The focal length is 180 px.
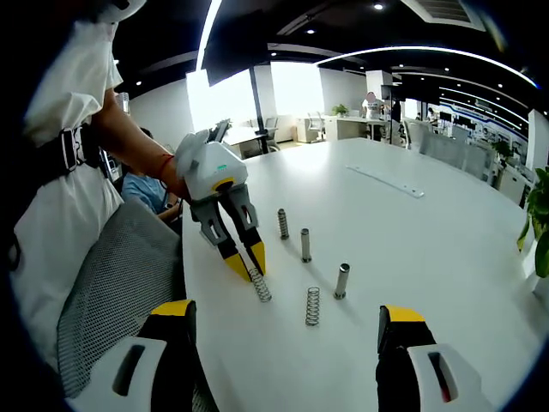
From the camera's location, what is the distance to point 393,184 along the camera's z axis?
1.581 ft

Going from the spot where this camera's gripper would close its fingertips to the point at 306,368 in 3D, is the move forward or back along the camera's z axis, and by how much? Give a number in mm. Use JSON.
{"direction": "forward", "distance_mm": 21}

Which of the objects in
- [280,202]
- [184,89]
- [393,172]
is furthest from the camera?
[184,89]

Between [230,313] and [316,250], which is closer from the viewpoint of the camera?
[230,313]

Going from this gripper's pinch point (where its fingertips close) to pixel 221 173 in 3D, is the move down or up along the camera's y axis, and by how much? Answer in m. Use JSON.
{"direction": "up", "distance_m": 0.112}

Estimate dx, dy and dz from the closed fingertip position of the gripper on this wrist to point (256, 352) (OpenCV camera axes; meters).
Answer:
(-0.033, 0.090, 0.043)

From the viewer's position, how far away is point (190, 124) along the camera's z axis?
11.156 ft

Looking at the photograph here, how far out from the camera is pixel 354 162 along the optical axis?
0.671 metres

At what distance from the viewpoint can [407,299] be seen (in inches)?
7.50

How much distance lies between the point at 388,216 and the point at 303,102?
5.107 metres

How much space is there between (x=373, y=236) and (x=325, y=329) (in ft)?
0.646

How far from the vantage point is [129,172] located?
2.439 ft

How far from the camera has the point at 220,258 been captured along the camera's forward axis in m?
0.308

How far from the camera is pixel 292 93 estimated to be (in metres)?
4.048

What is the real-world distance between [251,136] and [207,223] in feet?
2.971

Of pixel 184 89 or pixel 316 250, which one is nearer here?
pixel 316 250

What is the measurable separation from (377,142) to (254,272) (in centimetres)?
118.3

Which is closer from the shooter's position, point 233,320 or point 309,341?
point 309,341

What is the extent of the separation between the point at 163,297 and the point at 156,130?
4.510 metres

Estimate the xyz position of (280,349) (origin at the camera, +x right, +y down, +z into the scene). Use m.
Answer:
(-0.001, 0.147, 0.170)

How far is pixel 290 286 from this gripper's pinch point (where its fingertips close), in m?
0.125

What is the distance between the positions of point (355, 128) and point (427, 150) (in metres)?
3.453

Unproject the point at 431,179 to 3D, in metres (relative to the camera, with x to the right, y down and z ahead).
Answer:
(0.555, -0.149, 0.495)

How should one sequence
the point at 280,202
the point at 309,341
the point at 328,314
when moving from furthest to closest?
the point at 280,202, the point at 328,314, the point at 309,341

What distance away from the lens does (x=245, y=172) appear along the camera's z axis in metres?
0.209

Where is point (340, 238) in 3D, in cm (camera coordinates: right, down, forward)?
(10.7, 3.3, 31.7)

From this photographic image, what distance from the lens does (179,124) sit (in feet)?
10.830
